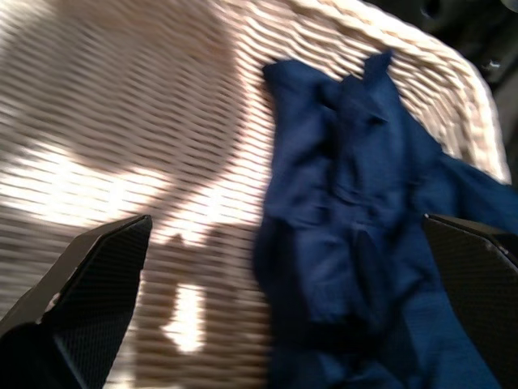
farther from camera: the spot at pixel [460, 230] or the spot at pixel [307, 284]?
spot at pixel [307, 284]
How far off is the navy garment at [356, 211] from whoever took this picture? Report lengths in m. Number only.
0.143
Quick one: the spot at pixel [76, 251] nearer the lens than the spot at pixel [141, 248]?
yes
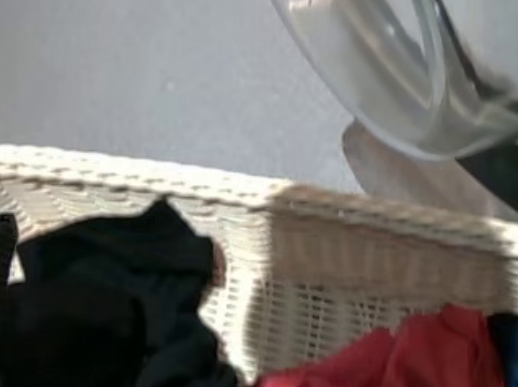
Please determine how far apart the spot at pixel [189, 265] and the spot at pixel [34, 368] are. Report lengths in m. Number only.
0.090
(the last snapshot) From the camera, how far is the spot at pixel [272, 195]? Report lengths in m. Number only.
0.296
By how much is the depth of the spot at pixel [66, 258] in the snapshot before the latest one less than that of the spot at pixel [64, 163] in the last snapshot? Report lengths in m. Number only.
0.243
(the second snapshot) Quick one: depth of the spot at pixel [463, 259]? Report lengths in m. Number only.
0.294
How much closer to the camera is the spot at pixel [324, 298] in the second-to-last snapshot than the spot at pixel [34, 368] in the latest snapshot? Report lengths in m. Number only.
0.161
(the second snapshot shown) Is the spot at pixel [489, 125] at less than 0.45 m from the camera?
yes
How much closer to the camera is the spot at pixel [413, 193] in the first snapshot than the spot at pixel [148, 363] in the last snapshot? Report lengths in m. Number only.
0.161
